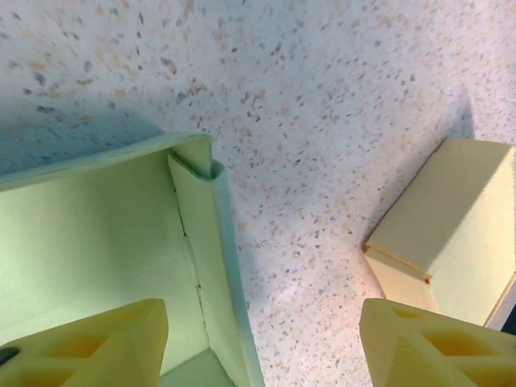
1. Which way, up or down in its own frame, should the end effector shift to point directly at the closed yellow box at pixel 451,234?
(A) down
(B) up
(A) down
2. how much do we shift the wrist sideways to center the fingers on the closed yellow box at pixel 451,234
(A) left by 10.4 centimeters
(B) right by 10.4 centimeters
(B) right by 10.4 centimeters
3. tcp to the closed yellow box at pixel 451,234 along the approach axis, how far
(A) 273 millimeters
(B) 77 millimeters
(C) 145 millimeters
(B) 77 millimeters
